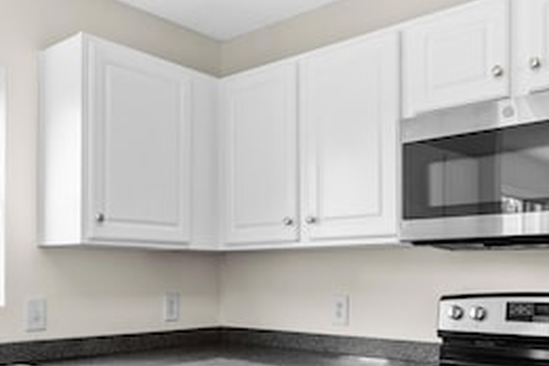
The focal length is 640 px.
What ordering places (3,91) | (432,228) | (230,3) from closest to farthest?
1. (432,228)
2. (3,91)
3. (230,3)

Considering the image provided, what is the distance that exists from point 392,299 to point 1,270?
5.19 ft

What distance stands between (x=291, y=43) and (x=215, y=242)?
3.38 ft

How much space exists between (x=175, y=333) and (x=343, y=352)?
850mm

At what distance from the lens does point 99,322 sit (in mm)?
2773

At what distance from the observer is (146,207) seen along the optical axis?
2.67 meters

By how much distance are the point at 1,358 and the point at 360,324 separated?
1.47m

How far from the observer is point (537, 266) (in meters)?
2.27

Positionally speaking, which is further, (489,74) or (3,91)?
(3,91)

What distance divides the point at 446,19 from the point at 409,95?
28cm

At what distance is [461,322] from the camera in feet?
7.58

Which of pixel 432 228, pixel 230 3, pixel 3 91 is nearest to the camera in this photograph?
pixel 432 228

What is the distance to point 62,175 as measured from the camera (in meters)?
2.56

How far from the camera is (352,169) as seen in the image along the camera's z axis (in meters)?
2.50

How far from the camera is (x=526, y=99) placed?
2.01 meters

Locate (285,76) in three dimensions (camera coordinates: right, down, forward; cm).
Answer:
(5, -43, 278)

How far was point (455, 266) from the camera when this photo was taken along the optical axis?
8.11 feet

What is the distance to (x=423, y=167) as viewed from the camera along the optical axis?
2.24 metres

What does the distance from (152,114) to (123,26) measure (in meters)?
0.57

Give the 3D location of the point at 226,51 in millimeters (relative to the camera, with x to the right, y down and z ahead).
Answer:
(-253, -669, 3516)

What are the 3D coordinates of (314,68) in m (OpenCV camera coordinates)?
(0.16, -0.44, 2.67)

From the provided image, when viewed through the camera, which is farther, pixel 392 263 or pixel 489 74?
pixel 392 263
